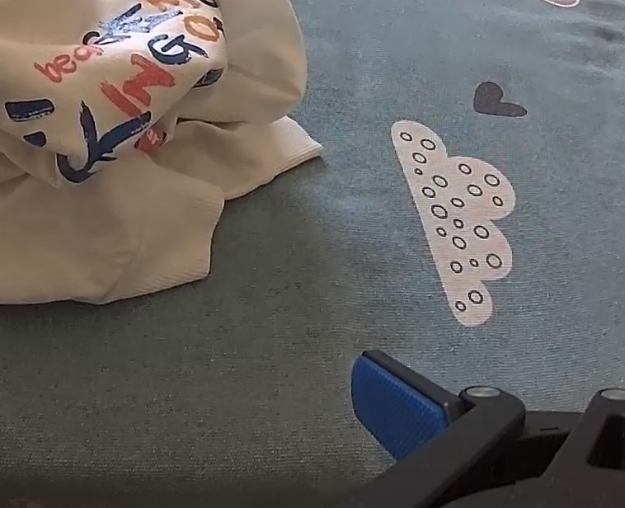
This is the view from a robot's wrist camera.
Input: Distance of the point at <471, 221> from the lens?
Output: It's about 33.7 cm away.
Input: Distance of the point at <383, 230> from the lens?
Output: It's about 32.0 cm away.
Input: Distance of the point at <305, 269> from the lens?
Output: It's about 29.5 cm away.
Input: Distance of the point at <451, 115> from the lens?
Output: It's about 38.3 cm away.
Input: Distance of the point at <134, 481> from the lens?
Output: It's about 22.4 cm away.
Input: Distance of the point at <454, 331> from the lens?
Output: It's about 29.7 cm away.
